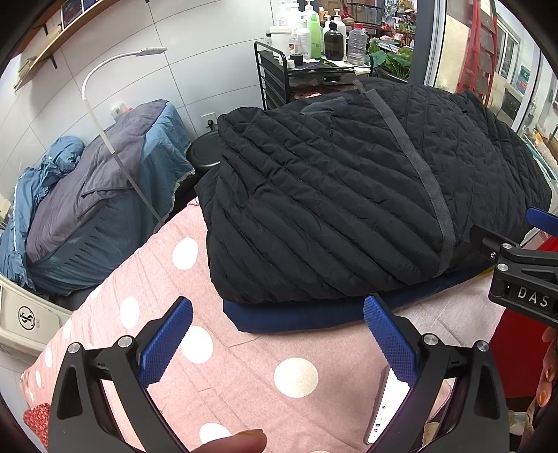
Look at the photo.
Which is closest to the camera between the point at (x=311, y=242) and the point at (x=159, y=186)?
the point at (x=311, y=242)

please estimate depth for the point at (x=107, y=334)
13.3 inches

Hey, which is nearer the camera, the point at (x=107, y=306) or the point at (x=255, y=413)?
the point at (x=255, y=413)

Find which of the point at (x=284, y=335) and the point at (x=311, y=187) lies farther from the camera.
the point at (x=284, y=335)

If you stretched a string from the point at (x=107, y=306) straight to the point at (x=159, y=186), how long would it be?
20.7 inches

